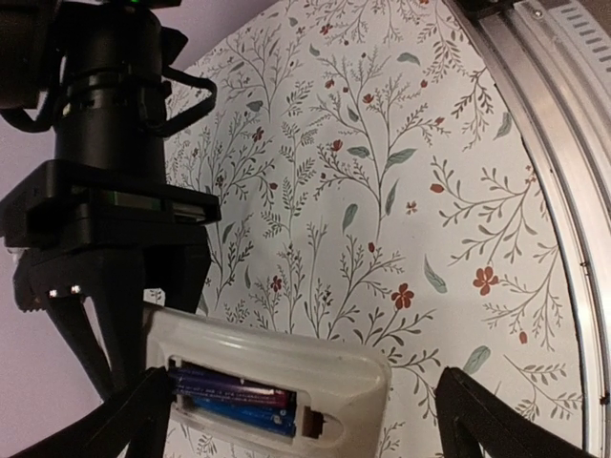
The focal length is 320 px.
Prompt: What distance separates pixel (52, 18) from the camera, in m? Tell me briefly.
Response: Relative to the camera, pixel (52, 18) sits at a depth of 0.100 m.

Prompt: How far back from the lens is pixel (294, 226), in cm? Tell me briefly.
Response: From where the picture was taken, pixel (294, 226) is about 30.9 cm away.

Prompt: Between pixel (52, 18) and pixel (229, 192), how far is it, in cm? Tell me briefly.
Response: distance from pixel (229, 192) to pixel (52, 18) is roughly 28.7 cm

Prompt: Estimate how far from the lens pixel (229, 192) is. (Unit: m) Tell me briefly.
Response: In this image, the depth of pixel (229, 192) is roughly 0.379 m.

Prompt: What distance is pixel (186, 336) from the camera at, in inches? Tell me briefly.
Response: The z-distance from the camera to pixel (186, 336) is 4.3 in.

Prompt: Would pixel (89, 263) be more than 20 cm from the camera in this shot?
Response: No

